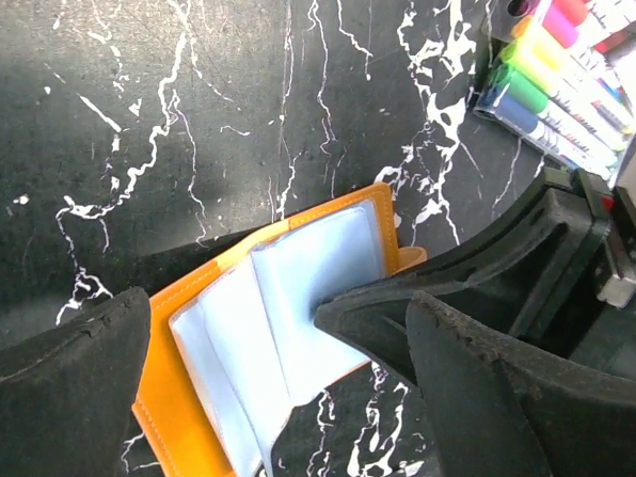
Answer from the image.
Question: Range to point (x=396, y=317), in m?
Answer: Around 0.21 m.

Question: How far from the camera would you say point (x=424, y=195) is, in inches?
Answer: Point (x=424, y=195) sits about 10 in away.

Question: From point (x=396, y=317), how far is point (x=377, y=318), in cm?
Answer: It comes to 1 cm.

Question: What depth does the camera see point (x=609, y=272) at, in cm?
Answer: Point (x=609, y=272) sits about 14 cm away.

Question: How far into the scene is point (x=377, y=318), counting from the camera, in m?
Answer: Around 0.21 m.

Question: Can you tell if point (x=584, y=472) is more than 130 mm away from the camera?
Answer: nope

